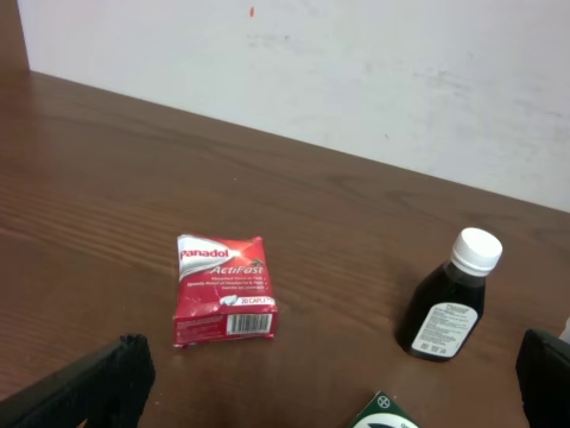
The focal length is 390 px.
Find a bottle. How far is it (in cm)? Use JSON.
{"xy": [445, 309], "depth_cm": 27.6}
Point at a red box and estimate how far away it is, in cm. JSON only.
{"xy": [226, 310], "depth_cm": 26.5}
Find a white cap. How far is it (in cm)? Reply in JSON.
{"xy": [477, 249], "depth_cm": 25.5}
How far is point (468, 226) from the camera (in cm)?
50.4
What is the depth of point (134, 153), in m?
0.480
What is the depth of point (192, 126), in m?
0.581
